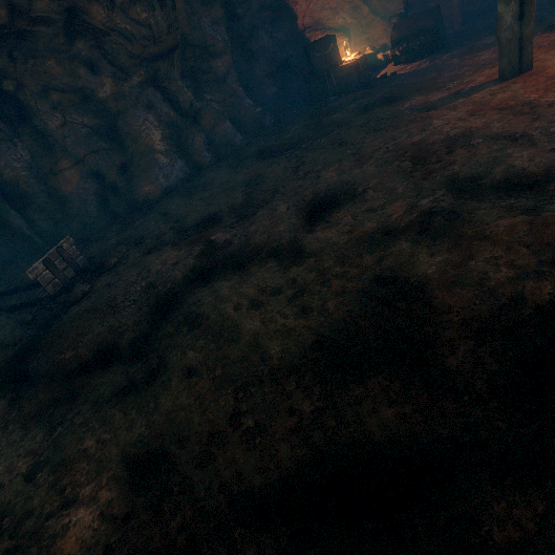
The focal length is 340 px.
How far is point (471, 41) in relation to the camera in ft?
30.9

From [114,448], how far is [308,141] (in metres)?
7.54

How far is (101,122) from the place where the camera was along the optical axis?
951 cm

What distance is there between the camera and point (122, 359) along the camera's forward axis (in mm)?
4210

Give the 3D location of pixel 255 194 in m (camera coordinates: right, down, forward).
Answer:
(-0.43, -1.67, 6.60)

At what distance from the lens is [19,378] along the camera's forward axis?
4.76 m

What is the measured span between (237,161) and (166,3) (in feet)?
13.2

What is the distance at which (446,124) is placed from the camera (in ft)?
18.5

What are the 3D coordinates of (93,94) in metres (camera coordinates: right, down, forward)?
(-5.02, -5.02, 8.97)

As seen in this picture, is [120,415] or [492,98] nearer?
[120,415]

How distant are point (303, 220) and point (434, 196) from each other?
1839 millimetres

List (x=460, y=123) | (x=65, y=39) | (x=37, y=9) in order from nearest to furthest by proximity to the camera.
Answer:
1. (x=460, y=123)
2. (x=37, y=9)
3. (x=65, y=39)

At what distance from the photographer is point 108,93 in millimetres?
9040

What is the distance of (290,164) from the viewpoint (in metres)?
7.05

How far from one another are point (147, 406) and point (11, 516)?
1245 millimetres

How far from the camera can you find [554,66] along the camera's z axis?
584cm

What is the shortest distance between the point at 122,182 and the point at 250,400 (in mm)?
8560

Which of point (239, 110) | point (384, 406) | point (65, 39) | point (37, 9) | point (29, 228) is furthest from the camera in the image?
point (239, 110)

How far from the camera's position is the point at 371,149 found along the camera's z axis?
595 cm

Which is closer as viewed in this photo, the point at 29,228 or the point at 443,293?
the point at 443,293

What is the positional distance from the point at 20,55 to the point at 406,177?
894 centimetres

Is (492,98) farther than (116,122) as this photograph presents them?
No

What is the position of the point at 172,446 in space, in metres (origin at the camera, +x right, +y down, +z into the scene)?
(-0.86, 1.38, 2.89)
